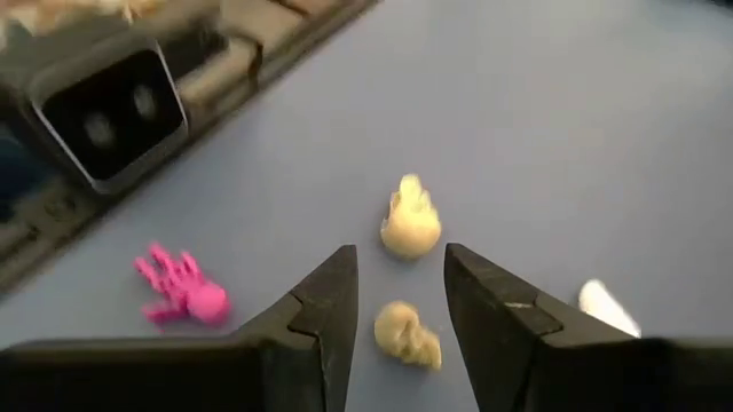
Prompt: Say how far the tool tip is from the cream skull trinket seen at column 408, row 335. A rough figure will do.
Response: 1 in.

